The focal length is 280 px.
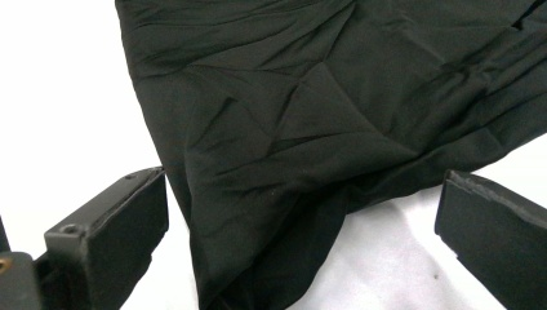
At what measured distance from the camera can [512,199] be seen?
63 millimetres

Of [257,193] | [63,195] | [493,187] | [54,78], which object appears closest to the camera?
[493,187]

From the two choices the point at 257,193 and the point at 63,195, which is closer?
the point at 257,193

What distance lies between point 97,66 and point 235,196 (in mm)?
125

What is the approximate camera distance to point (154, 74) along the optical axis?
14.3cm

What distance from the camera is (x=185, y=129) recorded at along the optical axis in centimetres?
10.9

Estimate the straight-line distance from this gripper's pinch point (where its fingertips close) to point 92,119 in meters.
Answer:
0.106

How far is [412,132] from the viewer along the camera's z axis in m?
0.098

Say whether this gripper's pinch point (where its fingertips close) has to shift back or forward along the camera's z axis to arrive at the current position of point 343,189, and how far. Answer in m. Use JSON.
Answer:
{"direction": "back", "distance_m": 0.022}

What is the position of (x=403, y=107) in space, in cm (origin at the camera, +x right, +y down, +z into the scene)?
(4.9, -1.8, 10.3)

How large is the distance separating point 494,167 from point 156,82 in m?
0.145

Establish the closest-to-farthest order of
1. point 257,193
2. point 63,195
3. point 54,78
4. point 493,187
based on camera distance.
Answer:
point 493,187 < point 257,193 < point 63,195 < point 54,78

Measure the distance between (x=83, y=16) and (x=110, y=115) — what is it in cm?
8.6

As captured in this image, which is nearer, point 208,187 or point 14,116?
point 208,187

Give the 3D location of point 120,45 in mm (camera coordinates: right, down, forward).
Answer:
(-88, -64, 162)

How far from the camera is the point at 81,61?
0.519 ft

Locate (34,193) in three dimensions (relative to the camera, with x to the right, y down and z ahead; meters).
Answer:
(-0.106, 0.017, 0.124)

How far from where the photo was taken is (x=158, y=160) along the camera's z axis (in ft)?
0.377

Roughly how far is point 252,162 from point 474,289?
0.090 metres

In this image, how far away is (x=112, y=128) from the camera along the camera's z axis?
0.136 meters

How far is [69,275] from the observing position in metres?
0.052

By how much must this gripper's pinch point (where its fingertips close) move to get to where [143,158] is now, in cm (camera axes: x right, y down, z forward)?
(-6.5, -0.7, 0.9)

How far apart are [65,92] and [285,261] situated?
0.148 metres

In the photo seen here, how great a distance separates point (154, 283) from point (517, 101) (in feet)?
0.498

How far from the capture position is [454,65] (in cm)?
11.1

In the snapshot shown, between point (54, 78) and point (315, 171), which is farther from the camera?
point (54, 78)

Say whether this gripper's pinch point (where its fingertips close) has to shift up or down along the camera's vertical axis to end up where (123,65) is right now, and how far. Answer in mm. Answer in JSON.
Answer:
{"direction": "up", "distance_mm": 59}
